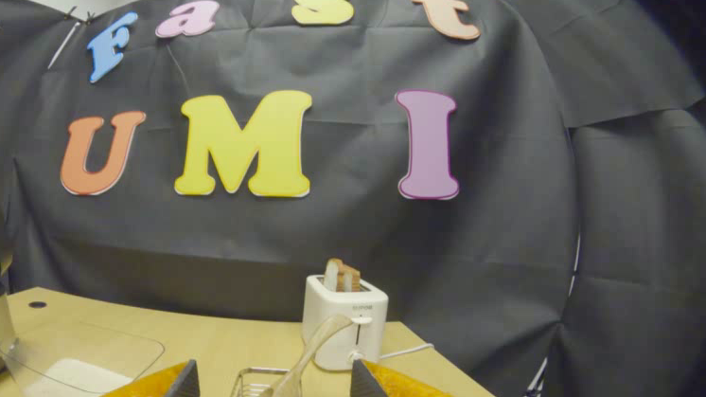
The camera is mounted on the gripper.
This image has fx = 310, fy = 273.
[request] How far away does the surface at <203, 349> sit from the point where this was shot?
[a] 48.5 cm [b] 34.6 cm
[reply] [a] 48.5 cm
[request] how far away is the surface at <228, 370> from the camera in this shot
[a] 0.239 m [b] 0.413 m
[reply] [b] 0.413 m
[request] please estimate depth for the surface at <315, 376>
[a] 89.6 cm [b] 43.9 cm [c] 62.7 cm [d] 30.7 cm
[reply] [b] 43.9 cm
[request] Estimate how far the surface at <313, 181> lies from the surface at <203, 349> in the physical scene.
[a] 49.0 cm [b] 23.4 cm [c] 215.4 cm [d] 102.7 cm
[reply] [a] 49.0 cm
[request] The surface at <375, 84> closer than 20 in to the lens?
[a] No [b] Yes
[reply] [a] No
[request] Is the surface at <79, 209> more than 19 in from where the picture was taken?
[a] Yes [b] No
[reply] [a] Yes
